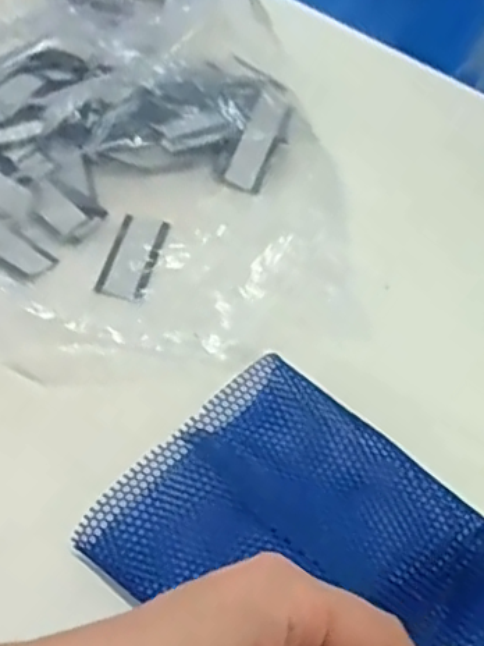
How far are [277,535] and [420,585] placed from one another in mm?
69

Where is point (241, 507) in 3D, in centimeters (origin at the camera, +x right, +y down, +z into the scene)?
(-0.1, 8.5, 36.0)

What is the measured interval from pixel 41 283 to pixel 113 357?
2.36 inches

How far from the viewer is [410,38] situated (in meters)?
0.73

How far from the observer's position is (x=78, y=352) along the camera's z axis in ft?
1.39

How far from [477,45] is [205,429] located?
511 mm

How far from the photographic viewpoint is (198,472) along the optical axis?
14.15 inches

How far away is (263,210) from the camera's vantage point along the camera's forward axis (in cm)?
45.7

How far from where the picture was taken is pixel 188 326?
429 millimetres

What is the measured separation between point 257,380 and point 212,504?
0.06 meters

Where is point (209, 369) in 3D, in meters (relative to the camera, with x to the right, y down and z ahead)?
(-0.017, 0.026, 0.415)

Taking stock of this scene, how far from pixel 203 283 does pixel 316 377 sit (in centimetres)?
8.0

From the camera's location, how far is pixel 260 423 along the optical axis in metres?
0.37

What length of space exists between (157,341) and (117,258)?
2.51 inches

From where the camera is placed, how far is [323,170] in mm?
492

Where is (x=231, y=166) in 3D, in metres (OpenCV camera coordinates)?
(-0.006, -0.088, 0.508)

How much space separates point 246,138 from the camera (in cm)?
50.7

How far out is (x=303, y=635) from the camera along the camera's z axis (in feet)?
0.76
